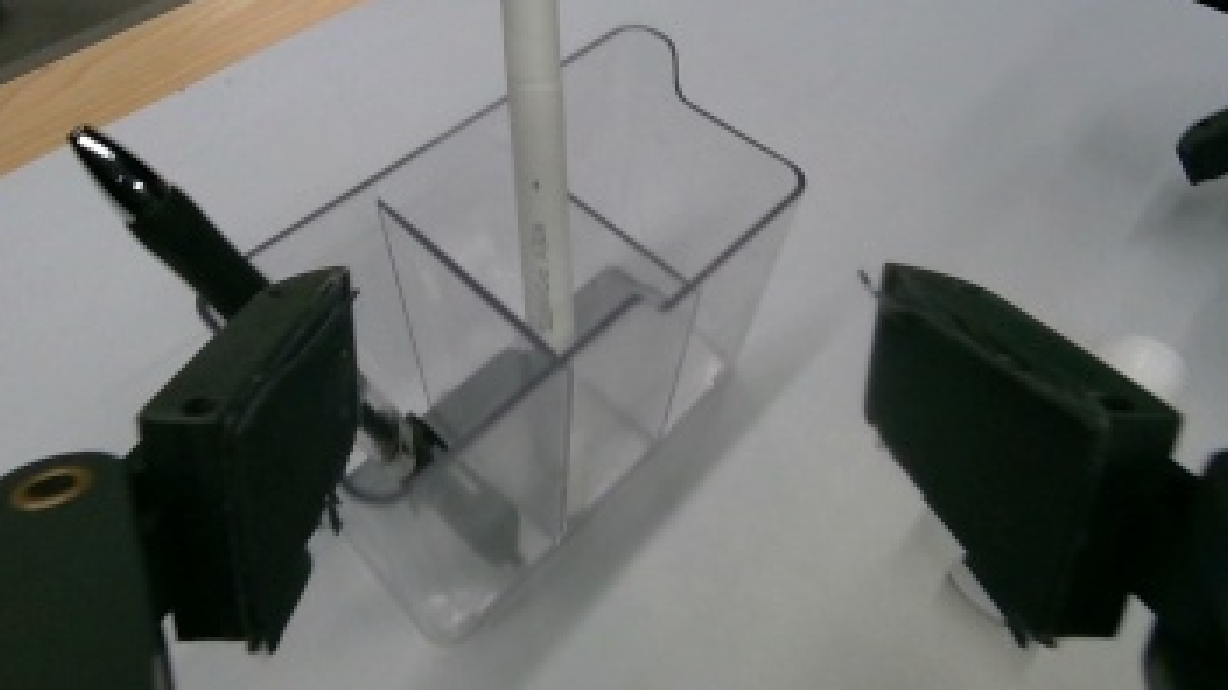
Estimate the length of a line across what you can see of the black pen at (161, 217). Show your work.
Actual size ≈ 1.1 cm
Edges: (139, 240), (186, 193)
Apparent size = √((186 - 139)² + (240 - 193)²) = 66 px
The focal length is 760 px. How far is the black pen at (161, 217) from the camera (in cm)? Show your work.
Distance = focal length · actual size / apparent size = 760 · 1.1 / 66 = 12.7 cm
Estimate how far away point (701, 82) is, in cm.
34.2
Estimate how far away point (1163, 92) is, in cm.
33.6
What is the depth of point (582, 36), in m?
0.36
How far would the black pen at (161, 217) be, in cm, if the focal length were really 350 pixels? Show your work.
Distance = focal length · actual size / apparent size = 350 · 1.1 / 66 = 5.8 cm
